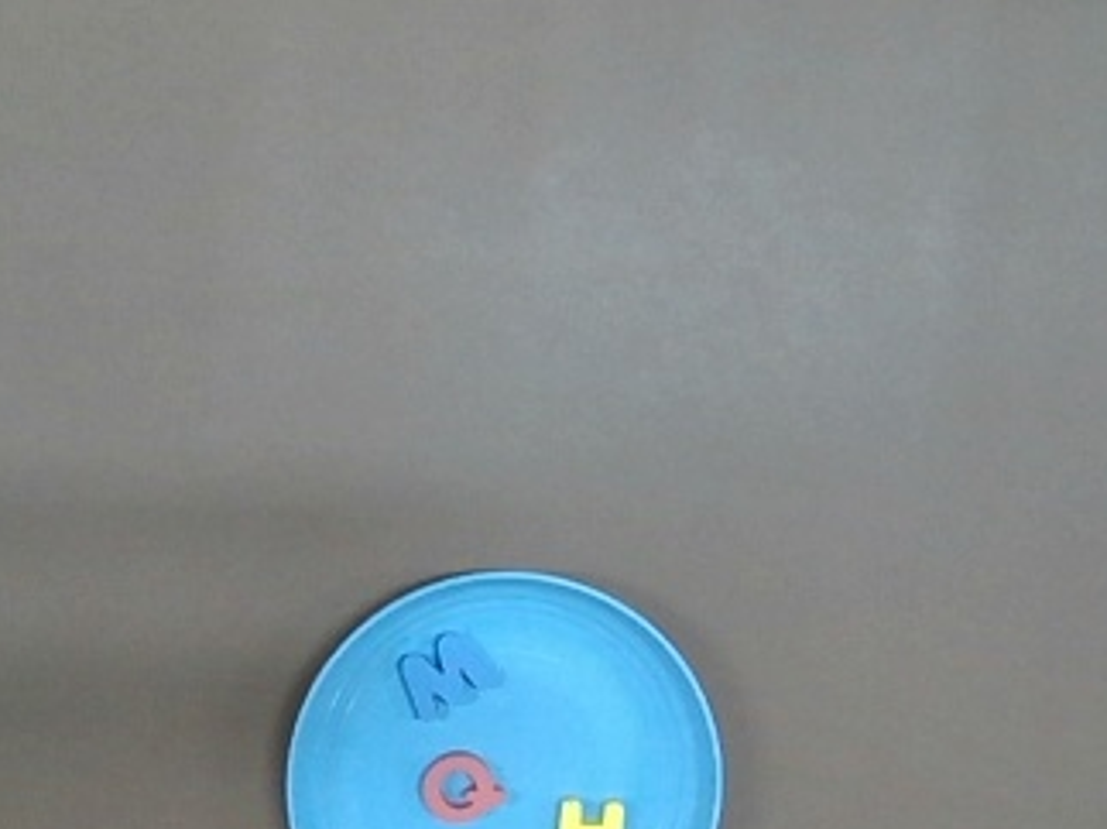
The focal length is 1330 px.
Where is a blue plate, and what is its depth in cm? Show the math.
Location: (502, 772)
Endpoints: (289, 784), (721, 784)
Apparent size = 721 - 289 = 432 px
True size: about 19.6 cm
Depth = focal length * true size / apparent size = 1330 * 19.6 / 432 = 60.3 cm
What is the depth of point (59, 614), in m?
0.607
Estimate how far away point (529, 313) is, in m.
0.607
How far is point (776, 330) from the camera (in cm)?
61.2
